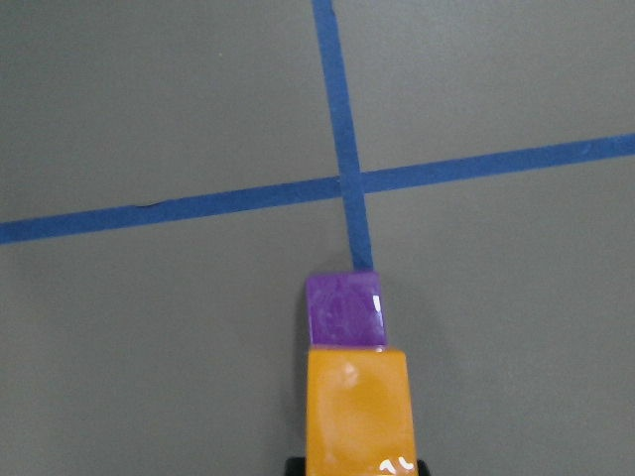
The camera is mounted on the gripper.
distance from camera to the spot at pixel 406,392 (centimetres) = 15
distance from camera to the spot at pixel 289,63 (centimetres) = 21
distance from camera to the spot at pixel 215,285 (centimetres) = 22
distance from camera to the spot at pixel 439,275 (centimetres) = 21
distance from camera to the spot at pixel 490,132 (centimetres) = 21
